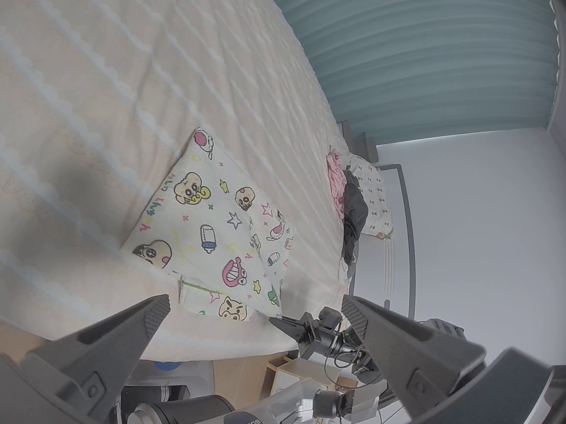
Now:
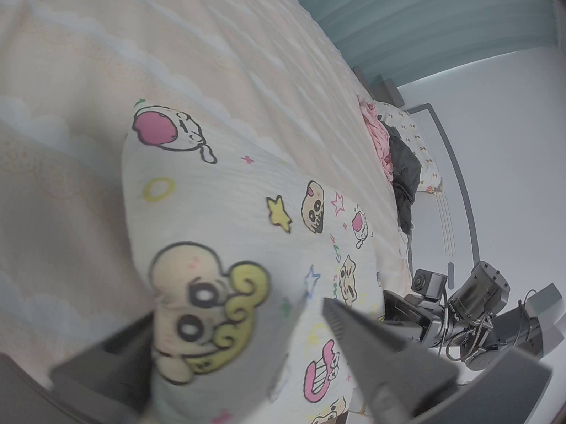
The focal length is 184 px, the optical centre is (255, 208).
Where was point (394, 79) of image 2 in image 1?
[375, 138]
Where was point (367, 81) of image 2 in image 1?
[351, 135]
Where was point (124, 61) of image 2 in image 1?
[189, 113]
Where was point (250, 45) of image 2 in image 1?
[246, 108]
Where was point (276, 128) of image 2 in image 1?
[245, 157]
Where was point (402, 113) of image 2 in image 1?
[372, 167]
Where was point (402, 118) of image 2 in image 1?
[370, 172]
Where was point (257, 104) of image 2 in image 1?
[239, 144]
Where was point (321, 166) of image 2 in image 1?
[267, 183]
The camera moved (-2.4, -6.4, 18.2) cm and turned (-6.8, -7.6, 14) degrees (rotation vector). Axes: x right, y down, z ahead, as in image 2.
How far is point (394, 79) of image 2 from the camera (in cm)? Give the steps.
Match in image 1: (375, 138)
Lens distortion: too large to triangulate
Depth by eye ≈ 119.3 cm
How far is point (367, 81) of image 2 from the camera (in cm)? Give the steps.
Match in image 1: (351, 135)
Lens distortion: too large to triangulate
Depth by eye ≈ 126.1 cm
